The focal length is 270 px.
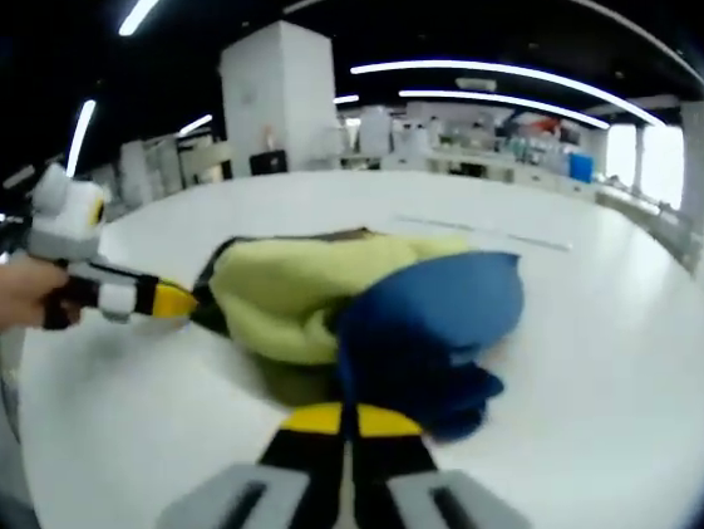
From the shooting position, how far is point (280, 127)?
8.015ft

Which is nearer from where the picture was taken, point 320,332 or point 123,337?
point 320,332

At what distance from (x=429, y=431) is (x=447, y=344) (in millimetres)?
44

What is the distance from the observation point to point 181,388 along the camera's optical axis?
135 millimetres

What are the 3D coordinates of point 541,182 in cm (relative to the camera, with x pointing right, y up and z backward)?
(156.3, 70.5, -169.9)

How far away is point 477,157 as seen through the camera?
2181 mm

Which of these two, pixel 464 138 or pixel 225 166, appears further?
pixel 464 138

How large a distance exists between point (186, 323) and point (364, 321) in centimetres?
18.2

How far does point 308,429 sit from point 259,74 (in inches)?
127.09

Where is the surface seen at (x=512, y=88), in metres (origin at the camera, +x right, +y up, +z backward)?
(3.787, 4.235, -4.341)

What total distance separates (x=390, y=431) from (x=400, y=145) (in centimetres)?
244.4

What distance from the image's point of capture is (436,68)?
4262 mm

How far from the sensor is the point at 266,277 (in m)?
0.126

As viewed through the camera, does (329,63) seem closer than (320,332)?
No

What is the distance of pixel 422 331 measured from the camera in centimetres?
10.6

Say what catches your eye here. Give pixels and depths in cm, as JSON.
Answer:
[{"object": "garment", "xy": [309, 289], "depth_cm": 12.1}]

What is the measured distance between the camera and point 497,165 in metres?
1.960

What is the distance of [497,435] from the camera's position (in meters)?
0.100
